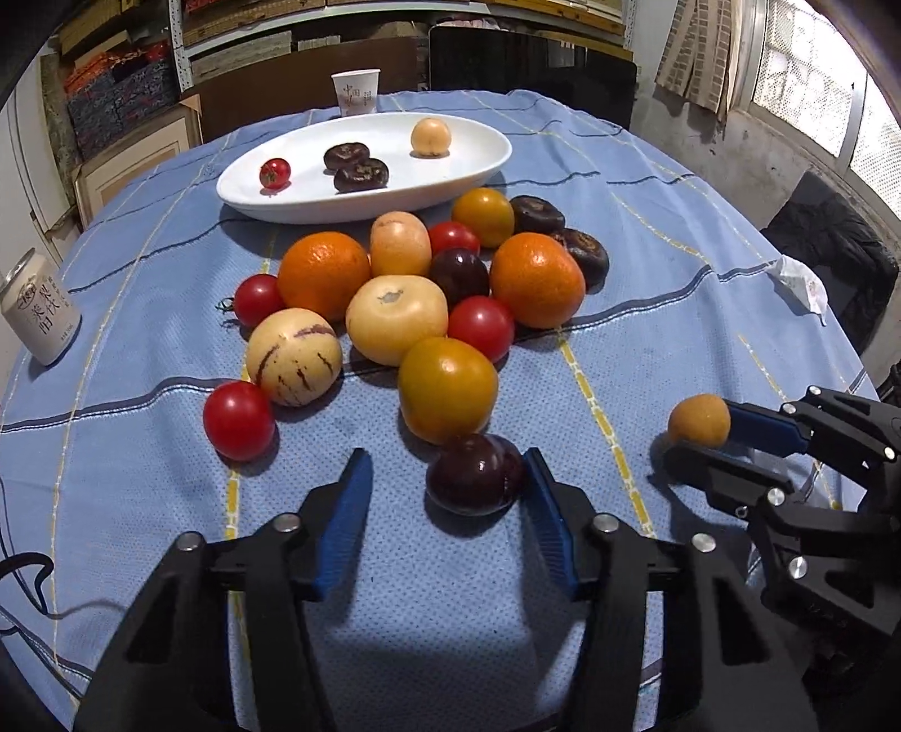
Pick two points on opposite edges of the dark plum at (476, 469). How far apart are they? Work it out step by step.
Physical size ≈ 2.6 cm
Edges: (476, 433), (476, 516)
Size in pixels = 516 - 433 = 83 px
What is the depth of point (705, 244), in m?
0.24
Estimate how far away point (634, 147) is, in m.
0.37
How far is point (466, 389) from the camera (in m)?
0.11
